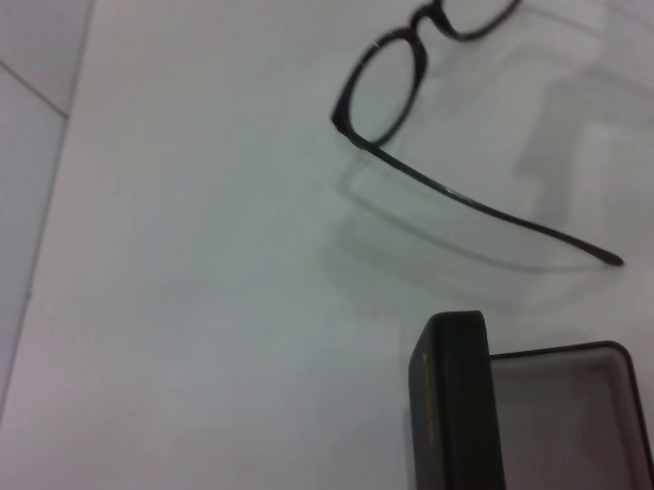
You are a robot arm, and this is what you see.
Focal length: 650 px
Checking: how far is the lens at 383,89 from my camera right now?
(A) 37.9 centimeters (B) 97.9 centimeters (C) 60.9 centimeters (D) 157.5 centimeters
(A) 37.9 centimeters

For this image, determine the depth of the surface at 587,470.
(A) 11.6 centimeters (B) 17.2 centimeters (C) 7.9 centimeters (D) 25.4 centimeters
(D) 25.4 centimeters

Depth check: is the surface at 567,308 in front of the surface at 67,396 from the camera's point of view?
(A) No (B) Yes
(B) Yes

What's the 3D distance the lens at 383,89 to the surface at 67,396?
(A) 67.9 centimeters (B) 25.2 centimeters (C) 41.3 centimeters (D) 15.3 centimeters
(B) 25.2 centimeters

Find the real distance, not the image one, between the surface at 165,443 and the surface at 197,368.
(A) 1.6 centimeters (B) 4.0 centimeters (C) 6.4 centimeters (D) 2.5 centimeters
(B) 4.0 centimeters

